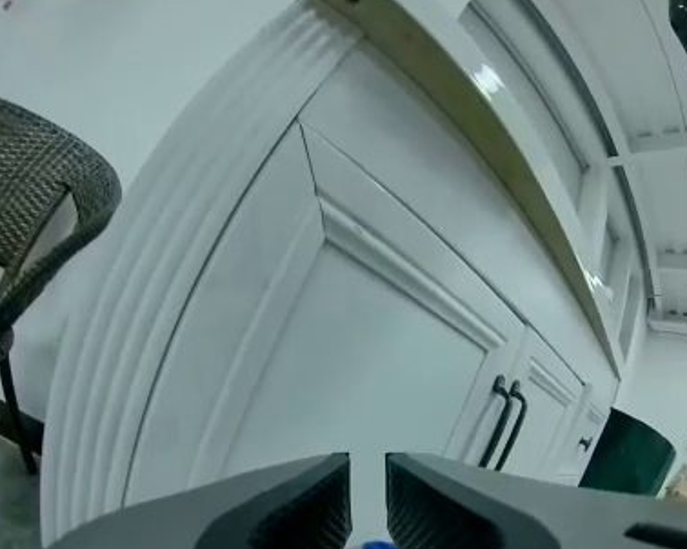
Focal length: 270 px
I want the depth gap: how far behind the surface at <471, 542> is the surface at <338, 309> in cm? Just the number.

12.5

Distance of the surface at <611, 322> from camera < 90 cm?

yes

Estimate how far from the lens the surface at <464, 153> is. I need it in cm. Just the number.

21.5

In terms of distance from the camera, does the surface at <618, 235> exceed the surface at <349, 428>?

yes

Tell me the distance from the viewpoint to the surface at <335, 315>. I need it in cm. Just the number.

17.0

